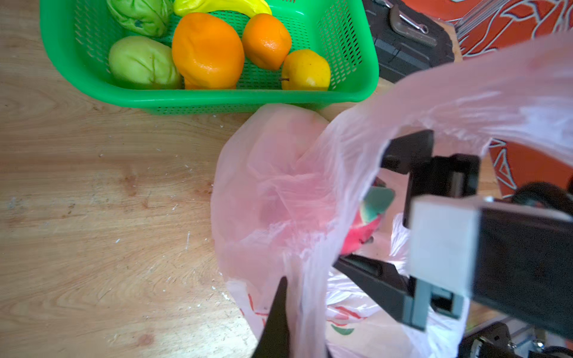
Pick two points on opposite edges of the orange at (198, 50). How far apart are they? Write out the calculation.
Actual size ≈ 7.3 cm
Endpoints: (172, 50), (243, 50)
Apparent size = 243 - 172 = 71 px
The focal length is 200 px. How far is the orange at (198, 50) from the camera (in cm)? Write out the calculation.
Depth = focal length · actual size / apparent size = 200 · 7.3 / 71 = 20.6 cm
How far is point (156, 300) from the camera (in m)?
0.237
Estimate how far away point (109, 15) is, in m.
0.244
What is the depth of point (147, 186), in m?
0.257
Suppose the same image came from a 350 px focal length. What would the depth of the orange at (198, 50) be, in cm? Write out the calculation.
Depth = focal length · actual size / apparent size = 350 · 7.3 / 71 = 36.0 cm
